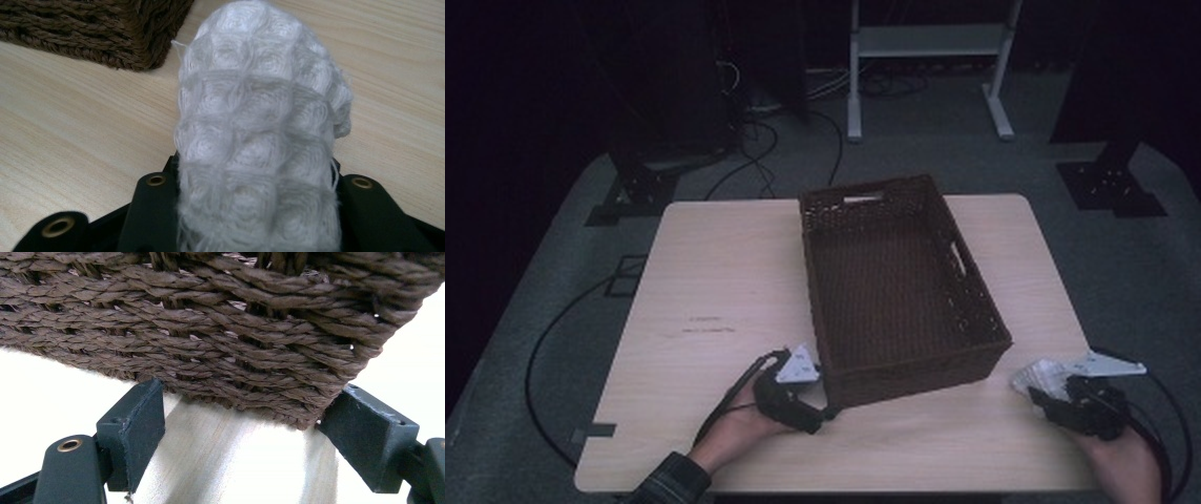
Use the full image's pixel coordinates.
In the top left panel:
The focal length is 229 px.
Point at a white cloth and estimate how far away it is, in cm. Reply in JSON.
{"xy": [257, 137], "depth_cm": 6.3}
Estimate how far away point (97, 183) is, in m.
0.115
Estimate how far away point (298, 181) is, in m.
0.061
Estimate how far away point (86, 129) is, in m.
0.128
